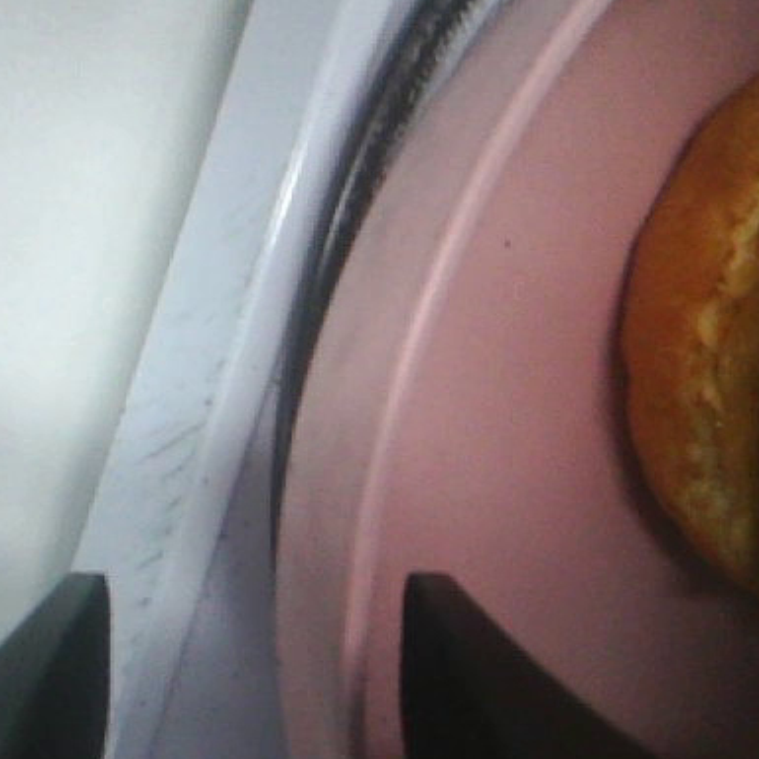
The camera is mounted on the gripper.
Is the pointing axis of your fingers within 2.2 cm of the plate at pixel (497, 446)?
no

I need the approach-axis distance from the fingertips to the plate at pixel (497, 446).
approx. 50 mm

